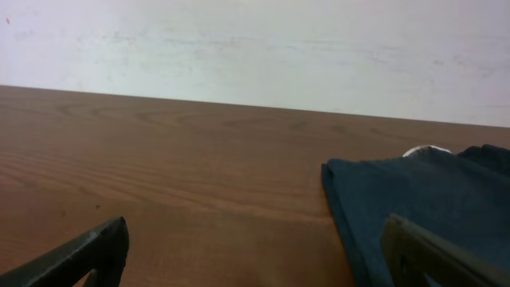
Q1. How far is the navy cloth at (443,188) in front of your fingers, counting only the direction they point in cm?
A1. 18.7 centimetres

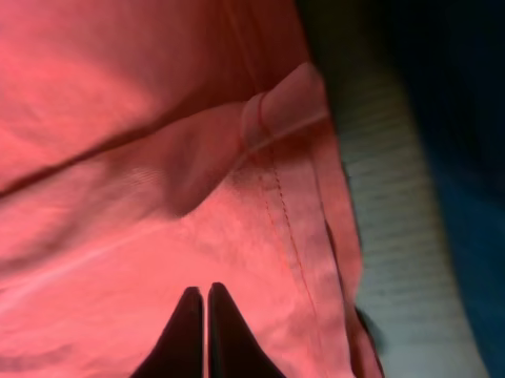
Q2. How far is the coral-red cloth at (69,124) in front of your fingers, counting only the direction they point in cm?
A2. 5.4 centimetres

